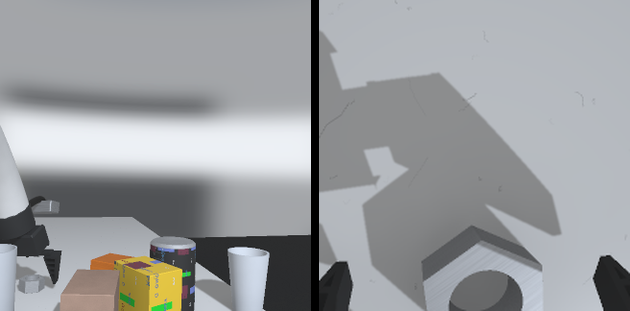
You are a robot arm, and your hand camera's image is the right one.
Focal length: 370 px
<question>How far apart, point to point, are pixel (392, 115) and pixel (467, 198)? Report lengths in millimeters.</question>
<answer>39 mm</answer>
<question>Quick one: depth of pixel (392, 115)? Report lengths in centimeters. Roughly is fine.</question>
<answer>12 cm</answer>
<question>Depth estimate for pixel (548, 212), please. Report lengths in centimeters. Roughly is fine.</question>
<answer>13 cm</answer>
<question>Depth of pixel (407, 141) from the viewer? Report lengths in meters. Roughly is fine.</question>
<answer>0.13 m</answer>
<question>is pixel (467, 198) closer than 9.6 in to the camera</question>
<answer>yes</answer>
